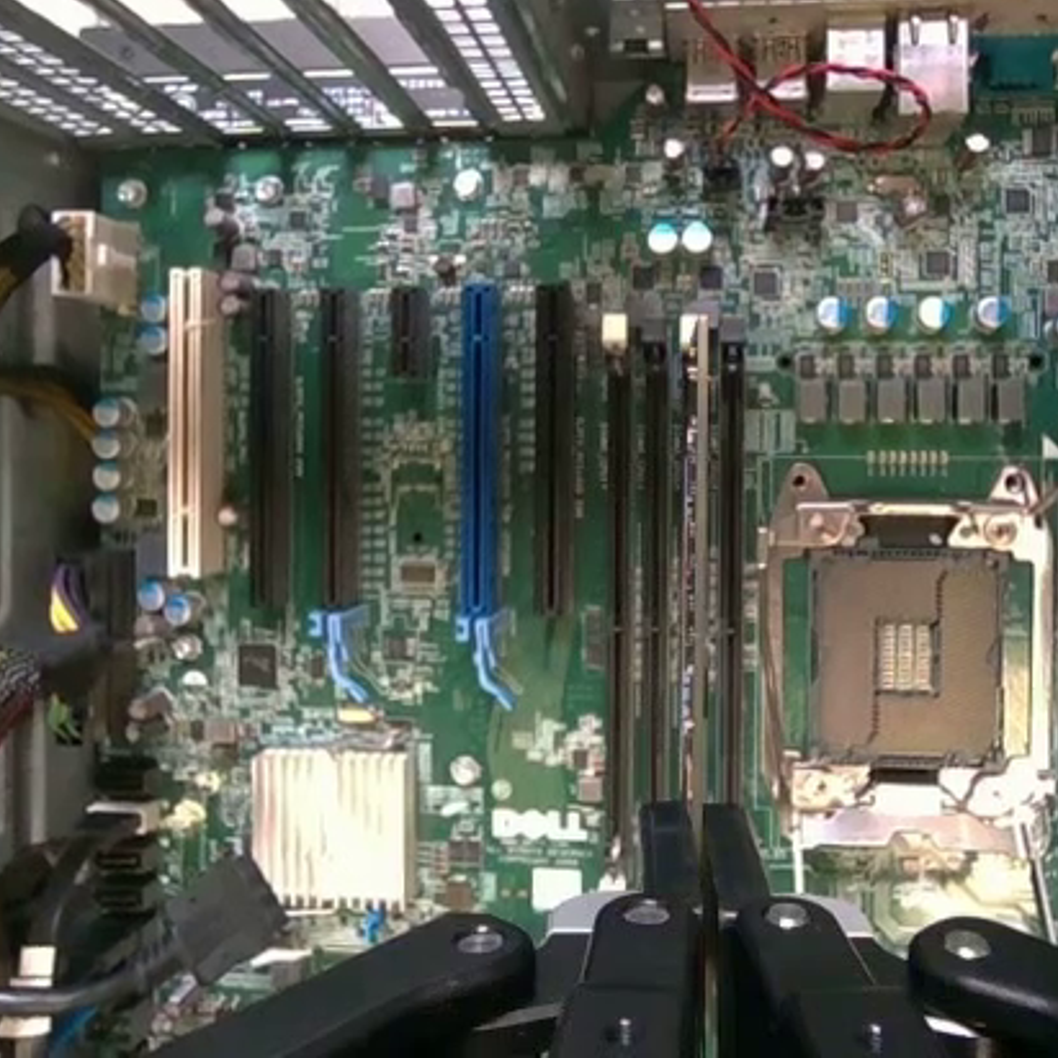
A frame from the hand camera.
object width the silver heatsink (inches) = 2
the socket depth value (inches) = 11
